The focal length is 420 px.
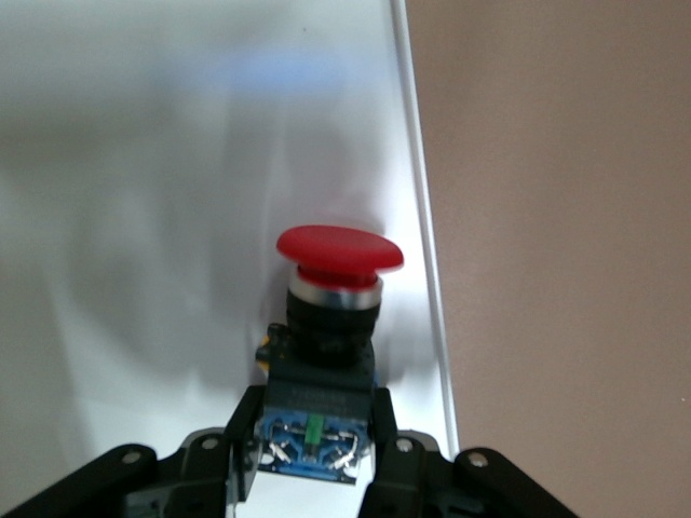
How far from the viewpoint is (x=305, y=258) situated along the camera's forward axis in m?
0.13

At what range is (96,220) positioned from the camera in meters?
0.16

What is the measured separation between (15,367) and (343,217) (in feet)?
0.47

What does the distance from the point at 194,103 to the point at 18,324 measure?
0.363 feet

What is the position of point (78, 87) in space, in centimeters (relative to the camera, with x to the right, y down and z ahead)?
(-9.5, -6.1, 14.6)

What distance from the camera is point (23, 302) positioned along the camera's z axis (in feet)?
0.53

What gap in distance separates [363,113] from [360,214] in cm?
3.6

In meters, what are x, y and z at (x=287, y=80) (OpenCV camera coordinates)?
(-0.021, -0.063, 0.146)

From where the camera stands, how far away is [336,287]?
12.5 centimetres

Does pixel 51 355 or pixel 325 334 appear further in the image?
pixel 51 355

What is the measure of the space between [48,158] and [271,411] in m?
0.12

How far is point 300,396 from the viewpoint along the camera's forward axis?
0.13 meters

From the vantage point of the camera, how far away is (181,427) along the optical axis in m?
0.17

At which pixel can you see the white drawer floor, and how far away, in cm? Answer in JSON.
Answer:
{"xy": [163, 216], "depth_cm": 15.6}

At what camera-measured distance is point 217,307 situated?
16.3 centimetres

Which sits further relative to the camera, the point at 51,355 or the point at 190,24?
the point at 51,355

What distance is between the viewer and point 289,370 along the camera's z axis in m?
0.13

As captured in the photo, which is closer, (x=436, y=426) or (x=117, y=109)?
(x=117, y=109)
